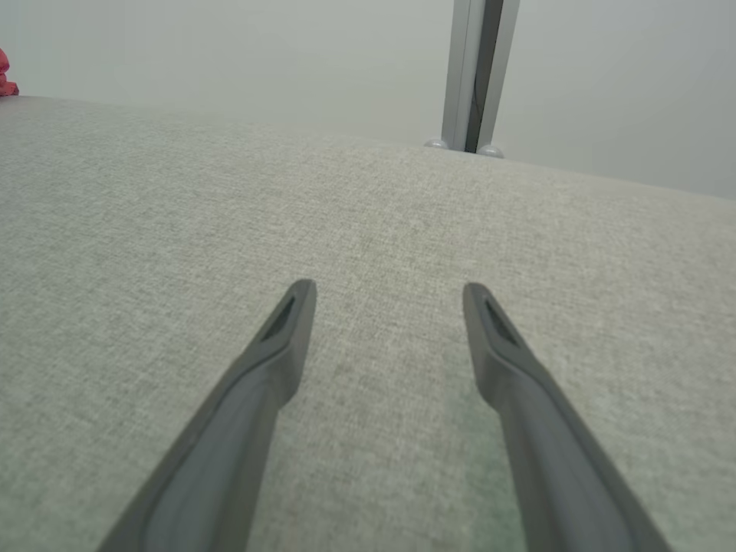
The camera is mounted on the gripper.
the upright pale metal post at column 468, row 71 observed depth ... 0.463 metres
more distant: point column 85, row 353 or point column 233, row 228 ... point column 233, row 228
distance from the upright pale metal post at column 468, row 71 to point column 541, row 27 ... 0.095 metres
depth separation point column 178, row 340 to point column 541, row 27 ... 0.284 metres
foreground pick, point column 725, row 341 vs point column 215, row 494 ... point column 215, row 494
distance from point column 233, row 228 to point column 725, row 341 ... 0.187 metres
point column 364, row 360 distance from lens ... 0.111 metres
